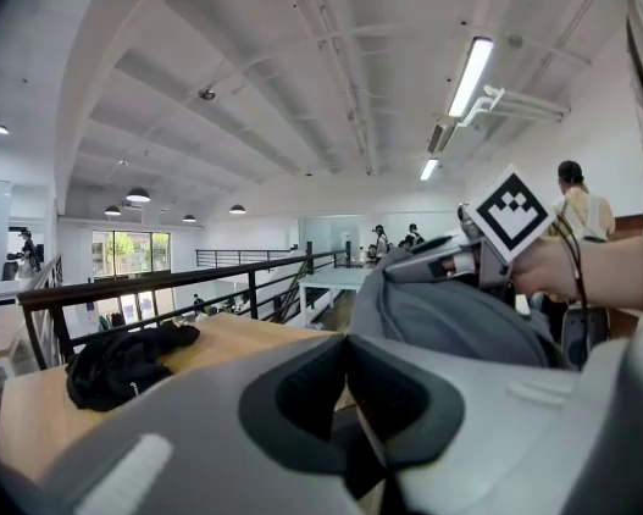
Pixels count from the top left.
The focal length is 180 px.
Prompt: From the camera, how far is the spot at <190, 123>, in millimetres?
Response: 2838

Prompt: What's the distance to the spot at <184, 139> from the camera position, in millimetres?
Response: 3384

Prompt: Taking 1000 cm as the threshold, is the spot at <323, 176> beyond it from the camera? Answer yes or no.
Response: No

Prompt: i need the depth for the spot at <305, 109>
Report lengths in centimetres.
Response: 273.8

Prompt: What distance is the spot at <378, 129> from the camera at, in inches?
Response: 121.1

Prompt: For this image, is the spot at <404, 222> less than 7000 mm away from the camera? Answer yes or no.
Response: Yes

